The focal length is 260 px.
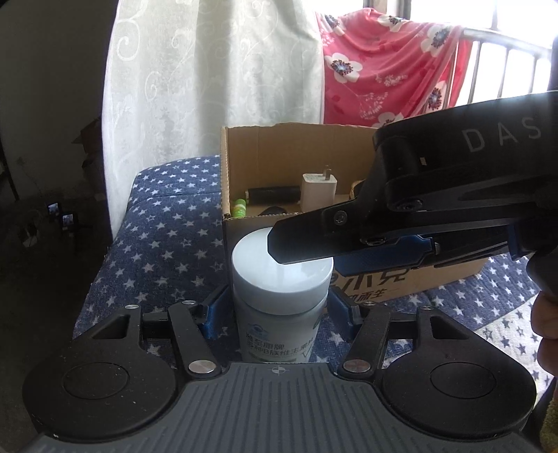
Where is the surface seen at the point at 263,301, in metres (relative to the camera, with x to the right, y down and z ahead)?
(-0.007, 0.029, 0.103)

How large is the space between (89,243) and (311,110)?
4.058 feet

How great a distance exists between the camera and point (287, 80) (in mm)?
976

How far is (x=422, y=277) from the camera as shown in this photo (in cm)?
26.6

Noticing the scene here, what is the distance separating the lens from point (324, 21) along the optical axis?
1205mm

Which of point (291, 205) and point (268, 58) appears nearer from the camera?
point (291, 205)

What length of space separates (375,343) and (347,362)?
0.047 feet

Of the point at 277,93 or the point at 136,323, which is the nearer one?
the point at 136,323

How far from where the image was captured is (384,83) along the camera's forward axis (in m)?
1.113

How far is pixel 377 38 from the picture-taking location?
1128 mm

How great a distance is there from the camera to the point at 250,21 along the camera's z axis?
29.90 inches

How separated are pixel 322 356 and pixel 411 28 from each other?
4.941 ft

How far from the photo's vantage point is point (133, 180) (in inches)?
18.56

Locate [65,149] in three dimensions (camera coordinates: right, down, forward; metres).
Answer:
(-1.392, -0.528, 1.210)

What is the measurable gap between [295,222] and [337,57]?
1.526m

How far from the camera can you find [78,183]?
1.332m

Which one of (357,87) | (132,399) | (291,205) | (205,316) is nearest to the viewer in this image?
(132,399)

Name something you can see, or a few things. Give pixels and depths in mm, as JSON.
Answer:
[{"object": "white-capped supplement bottle", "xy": [279, 289], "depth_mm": 100}, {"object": "star-patterned blue cloth", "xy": [167, 244], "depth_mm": 346}, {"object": "red floral cloth", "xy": [384, 70], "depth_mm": 1080}, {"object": "white curtain", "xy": [209, 87], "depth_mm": 790}]
